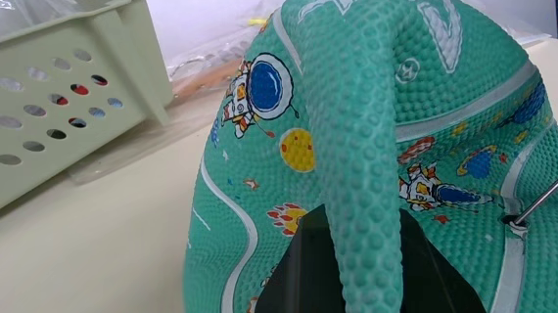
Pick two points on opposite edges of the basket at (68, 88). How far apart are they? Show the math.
Real span ≈ 10.0 cm
Endpoints: (36, 25), (99, 146)
Apparent span = √((99 − 36)² + (146 − 25)²) = 136 px
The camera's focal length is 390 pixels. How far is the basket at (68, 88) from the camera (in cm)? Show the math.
Distance from the camera = focal length × real span ÷ apparent span = 390 × 10.0 ÷ 136 = 28.7 cm
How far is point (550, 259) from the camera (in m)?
0.099
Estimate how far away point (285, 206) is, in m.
0.117
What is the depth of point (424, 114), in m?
0.095
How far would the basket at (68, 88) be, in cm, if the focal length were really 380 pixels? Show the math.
Distance from the camera = focal length × real span ÷ apparent span = 380 × 10.0 ÷ 136 = 27.9 cm
